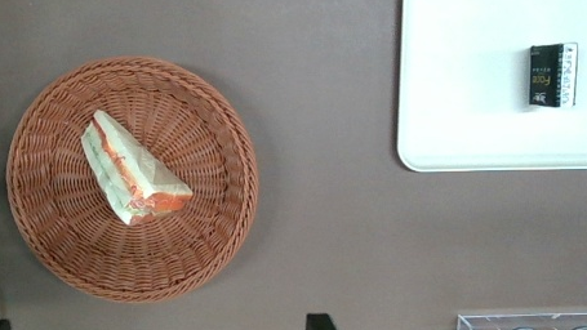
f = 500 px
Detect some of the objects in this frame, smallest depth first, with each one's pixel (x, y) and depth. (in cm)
wrapped sandwich: [137, 186], 51.2 cm
small black box: [552, 79], 57.8 cm
round wicker basket: [58, 208], 62.7 cm

